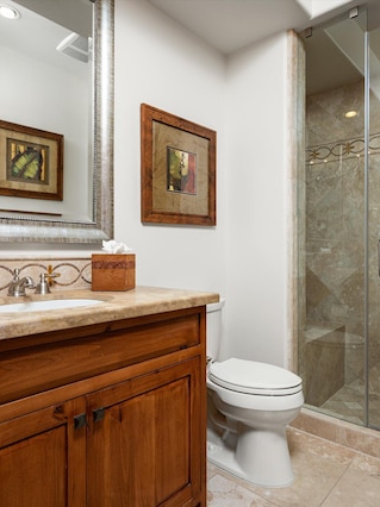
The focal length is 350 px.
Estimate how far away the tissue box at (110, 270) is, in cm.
138.6
